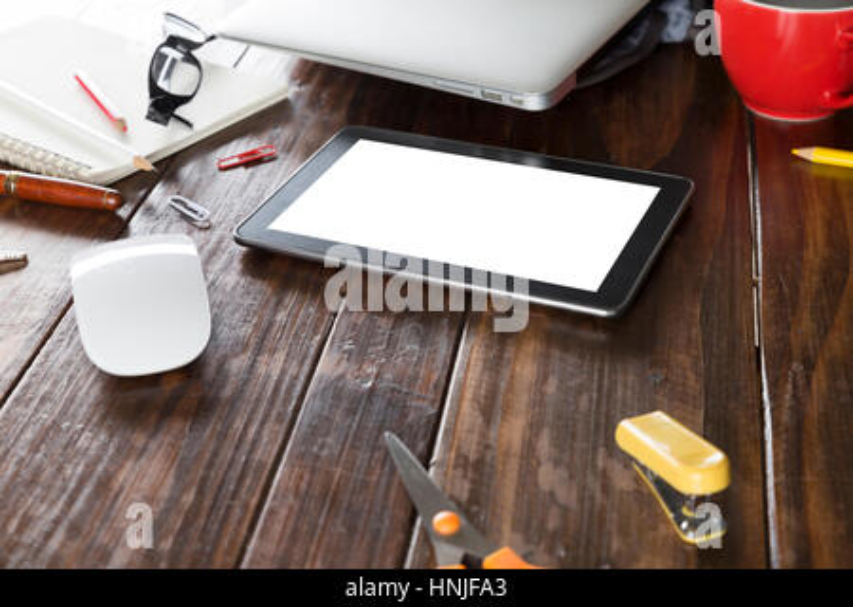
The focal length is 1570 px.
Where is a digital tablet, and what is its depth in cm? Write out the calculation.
Position in the image: (474, 219)
Opposite edges: (262, 203), (668, 234)
Size in pixels = √((668 - 262)² + (234 - 203)²) = 407 px
Real size ≈ 19.7 cm
Depth = focal length · real size / size in pixels = 1570 · 19.7 / 407 = 76.0 cm
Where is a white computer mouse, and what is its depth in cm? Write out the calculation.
Position in the image: (141, 304)
Opposite edges: (131, 239), (152, 372)
Size in pixels = √((152 - 131)² + (372 - 239)²) = 135 px
Real size ≈ 6.0 cm
Depth = focal length · real size / size in pixels = 1570 · 6.0 / 135 = 69.8 cm
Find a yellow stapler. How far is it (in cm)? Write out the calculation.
Position in the image: (677, 473)
Opposite edges: (639, 416), (721, 535)
Size in pixels = √((721 - 639)² + (535 - 416)²) = 145 px
Real size ≈ 5.6 cm
Depth = focal length · real size / size in pixels = 1570 · 5.6 / 145 = 60.6 cm
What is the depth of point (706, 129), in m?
0.85
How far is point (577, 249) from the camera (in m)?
0.72
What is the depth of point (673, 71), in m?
0.92
